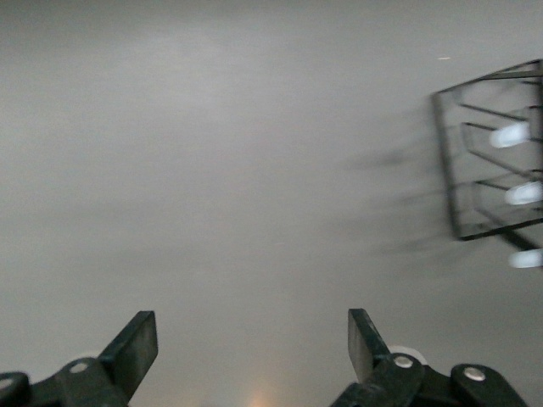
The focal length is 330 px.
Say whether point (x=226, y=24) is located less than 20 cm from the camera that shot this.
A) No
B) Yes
A) No
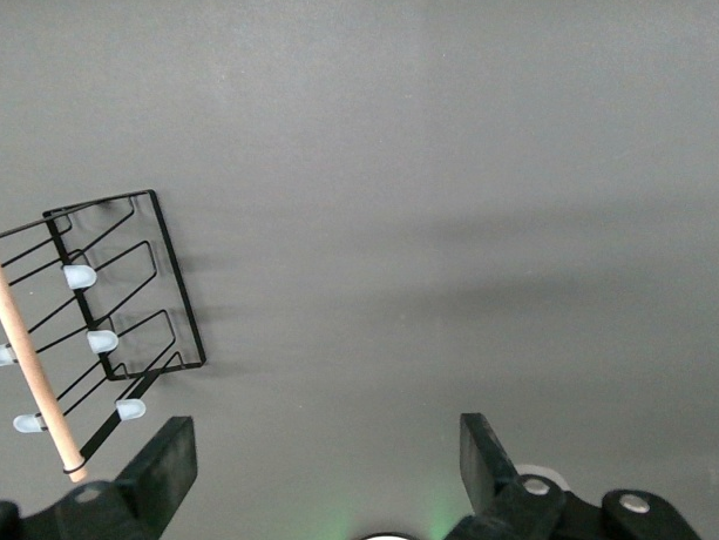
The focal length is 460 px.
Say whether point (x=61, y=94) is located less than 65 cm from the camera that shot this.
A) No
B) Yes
B) Yes
